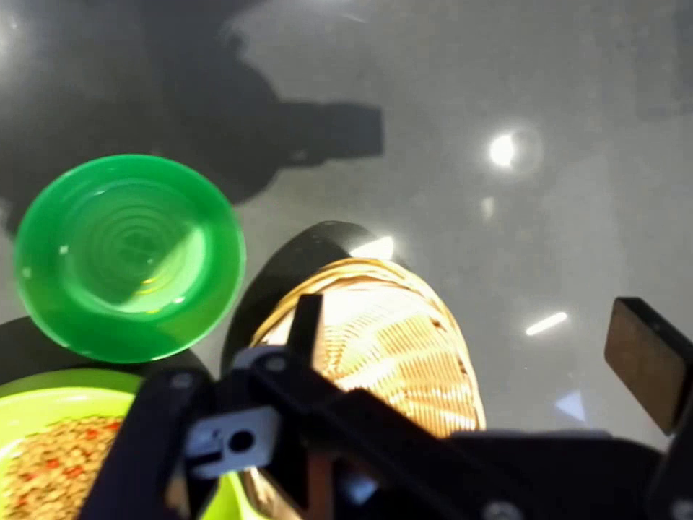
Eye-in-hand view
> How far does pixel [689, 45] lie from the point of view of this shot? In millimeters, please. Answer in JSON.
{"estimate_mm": 504}
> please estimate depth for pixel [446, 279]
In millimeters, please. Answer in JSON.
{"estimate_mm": 441}
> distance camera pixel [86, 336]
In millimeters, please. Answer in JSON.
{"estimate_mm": 322}
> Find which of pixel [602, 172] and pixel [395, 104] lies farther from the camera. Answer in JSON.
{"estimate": "pixel [602, 172]"}
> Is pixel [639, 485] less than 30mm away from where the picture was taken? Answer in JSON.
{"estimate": false}
